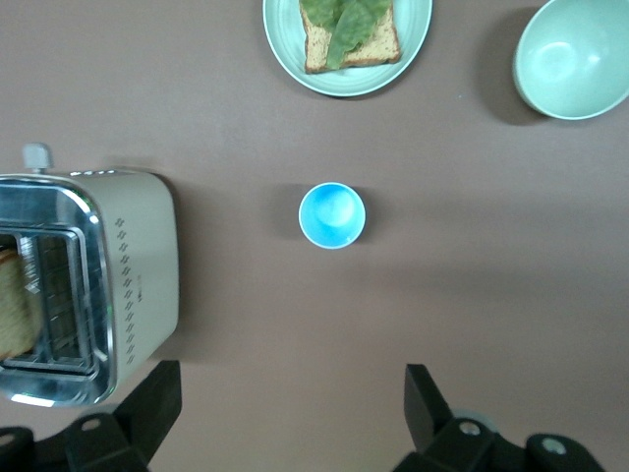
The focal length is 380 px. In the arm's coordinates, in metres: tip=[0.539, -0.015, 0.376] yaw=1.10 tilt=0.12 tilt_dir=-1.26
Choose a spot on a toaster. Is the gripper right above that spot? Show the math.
Toaster: pixel (89, 285)
Where the gripper would land: (329, 249)
Gap right in the image ≈ -0.236 m
Gap up in the image ≈ -0.016 m
Image right, in the arm's axes = (cos(yaw), sin(yaw)) = (cos(1.10), sin(1.10)) = (0.454, 0.891)
Image up, in the arm's axes = (-sin(yaw), cos(yaw)) = (-0.891, 0.454)
Move = gap right × image right + gap up × image up = -0.236 × (0.454, 0.891) + (-0.016) × (-0.891, 0.454) = (-0.093, -0.218) m
Goal = tip + move = (0.539, -0.015) + (-0.093, -0.218) = (0.446, -0.233) m
Length of the move = √((-0.093)² + (-0.218)²) = 0.237 m
Lined up (within 0.02 m)? 0.237 ≥ 0.02, so no
